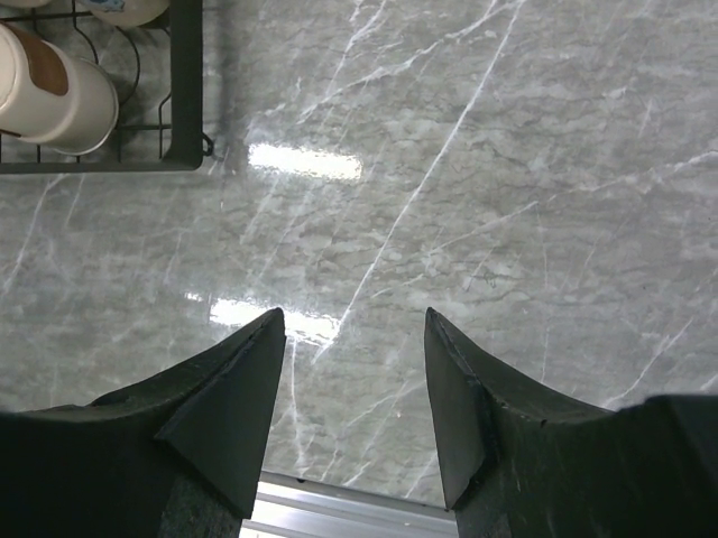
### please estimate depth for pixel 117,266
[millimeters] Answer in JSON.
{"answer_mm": 387}

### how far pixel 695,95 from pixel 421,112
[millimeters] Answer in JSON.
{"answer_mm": 204}

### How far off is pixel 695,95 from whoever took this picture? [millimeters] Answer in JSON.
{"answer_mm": 327}

